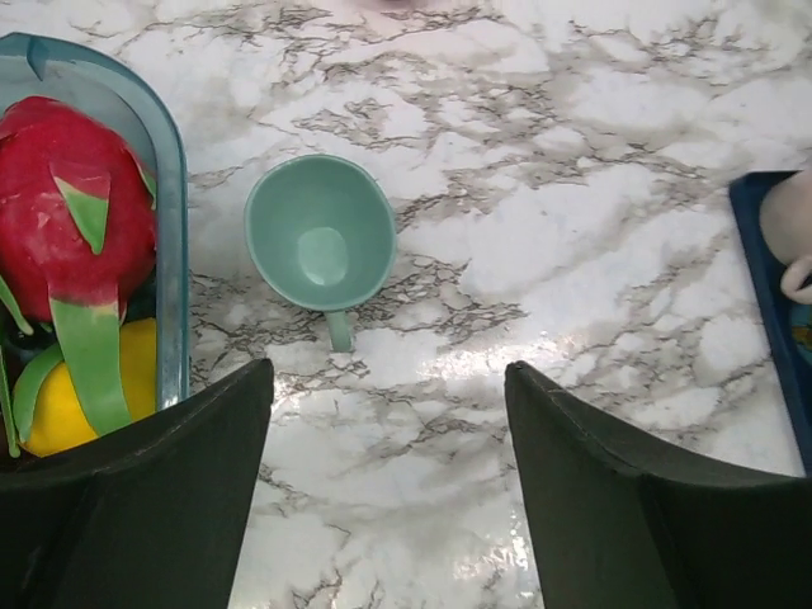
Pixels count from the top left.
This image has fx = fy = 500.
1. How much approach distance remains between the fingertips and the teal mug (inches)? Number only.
7.1
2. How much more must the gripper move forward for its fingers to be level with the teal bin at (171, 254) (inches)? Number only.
4.0
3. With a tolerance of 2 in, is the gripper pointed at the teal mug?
Nope
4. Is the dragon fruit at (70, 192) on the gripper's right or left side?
left
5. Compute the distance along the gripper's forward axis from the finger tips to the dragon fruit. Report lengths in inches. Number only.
4.4
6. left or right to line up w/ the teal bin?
left
